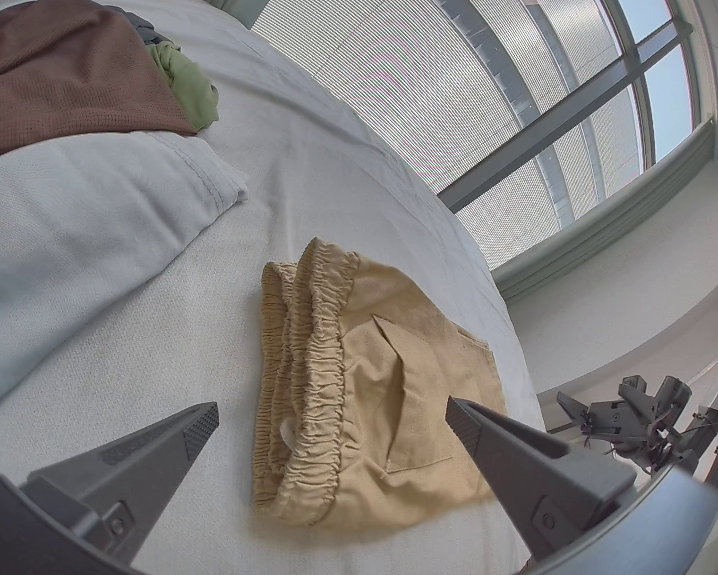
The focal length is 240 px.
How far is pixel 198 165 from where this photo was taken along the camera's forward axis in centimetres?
13.6

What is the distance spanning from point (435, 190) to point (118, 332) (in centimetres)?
155.8

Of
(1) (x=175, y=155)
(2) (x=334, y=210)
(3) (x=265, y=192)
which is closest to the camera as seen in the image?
(1) (x=175, y=155)

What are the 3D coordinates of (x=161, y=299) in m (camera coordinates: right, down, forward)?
(-0.111, 0.007, 0.112)

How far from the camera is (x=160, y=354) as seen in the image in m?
0.100

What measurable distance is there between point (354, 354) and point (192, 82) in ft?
0.873

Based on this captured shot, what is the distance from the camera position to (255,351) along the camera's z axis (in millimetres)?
144

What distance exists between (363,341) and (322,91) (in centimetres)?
90.5

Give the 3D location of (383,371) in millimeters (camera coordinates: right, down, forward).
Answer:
(17, 55, 158)

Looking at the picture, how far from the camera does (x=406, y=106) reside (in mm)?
1005

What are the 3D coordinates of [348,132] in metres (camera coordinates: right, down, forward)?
(-0.017, -0.383, 0.545)

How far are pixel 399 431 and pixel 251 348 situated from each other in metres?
0.111

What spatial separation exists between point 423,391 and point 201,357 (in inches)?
6.31

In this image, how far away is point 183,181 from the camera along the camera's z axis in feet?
0.405

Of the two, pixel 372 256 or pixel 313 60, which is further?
pixel 313 60

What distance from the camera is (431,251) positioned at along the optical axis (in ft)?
1.763

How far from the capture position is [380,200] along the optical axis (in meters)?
0.454

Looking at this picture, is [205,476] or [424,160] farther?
[424,160]

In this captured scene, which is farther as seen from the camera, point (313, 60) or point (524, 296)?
point (524, 296)

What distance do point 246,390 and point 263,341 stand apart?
0.108ft

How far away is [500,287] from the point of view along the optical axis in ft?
5.822

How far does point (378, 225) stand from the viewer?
0.384 meters

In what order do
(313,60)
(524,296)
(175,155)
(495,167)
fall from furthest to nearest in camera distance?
(524,296) > (495,167) > (313,60) > (175,155)
